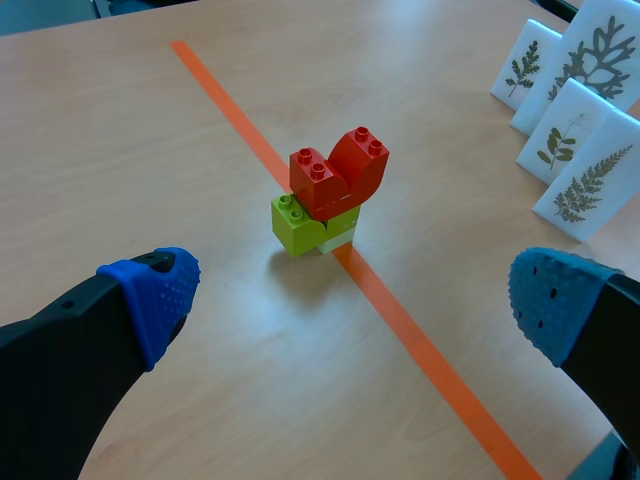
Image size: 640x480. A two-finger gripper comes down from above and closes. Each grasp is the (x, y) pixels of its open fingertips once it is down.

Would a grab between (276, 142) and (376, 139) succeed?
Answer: No

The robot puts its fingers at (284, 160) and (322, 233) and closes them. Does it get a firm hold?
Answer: Yes

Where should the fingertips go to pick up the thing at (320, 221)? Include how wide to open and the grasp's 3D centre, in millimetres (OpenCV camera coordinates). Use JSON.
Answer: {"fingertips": [[277, 178], [392, 193]], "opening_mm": 81, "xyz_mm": [8, -44, 277]}

